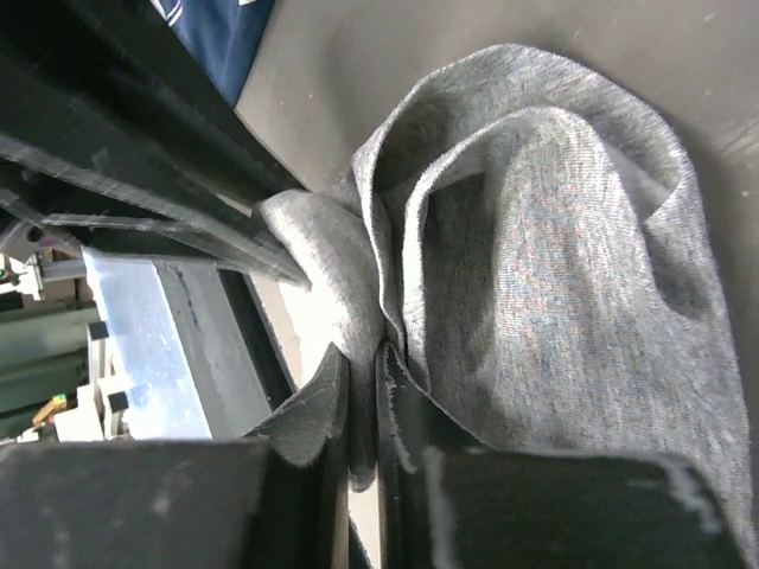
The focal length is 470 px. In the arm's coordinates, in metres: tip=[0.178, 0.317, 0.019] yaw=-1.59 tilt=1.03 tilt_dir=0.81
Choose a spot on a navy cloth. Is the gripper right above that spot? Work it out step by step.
Navy cloth: at (219, 30)
Where the gripper would land: (390, 344)
Gap right in the picture ≈ -0.122 m
Gap up in the picture ≈ 0.119 m
Picture right, in the arm's axes = (cos(yaw), sin(yaw)) = (cos(-1.59), sin(-1.59)) = (-0.019, -1.000)
Picture up, in the arm's axes = (-sin(yaw), cos(yaw)) = (1.000, -0.019)
Move = gap right · picture right + gap up · picture up = -0.122 · (-0.019, -1.000) + 0.119 · (1.000, -0.019) = (0.121, 0.120) m
Target = tip + move = (0.178, 0.317) + (0.121, 0.120) = (0.299, 0.437) m
Length of the move = √(0.121² + 0.120²) = 0.170 m
Lined up (within 0.02 m)? 0.170 ≥ 0.02, so no
